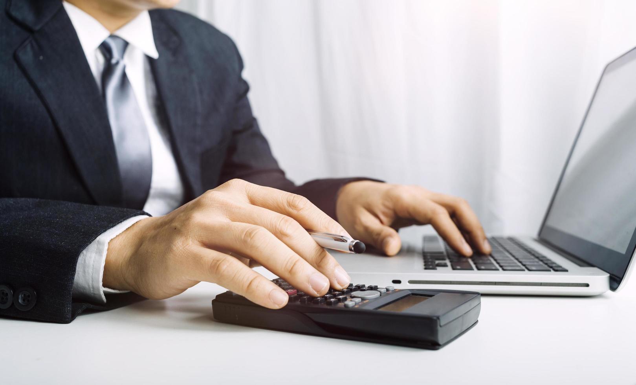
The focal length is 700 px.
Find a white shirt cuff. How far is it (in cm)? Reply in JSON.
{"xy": [96, 265], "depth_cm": 45.8}
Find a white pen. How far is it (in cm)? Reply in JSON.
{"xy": [338, 242], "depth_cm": 42.3}
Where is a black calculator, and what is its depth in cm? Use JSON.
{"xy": [362, 314], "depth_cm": 37.6}
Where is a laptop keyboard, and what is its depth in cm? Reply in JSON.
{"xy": [492, 262], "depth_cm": 53.2}
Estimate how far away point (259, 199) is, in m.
0.46
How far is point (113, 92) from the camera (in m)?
0.72
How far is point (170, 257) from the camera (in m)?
0.43
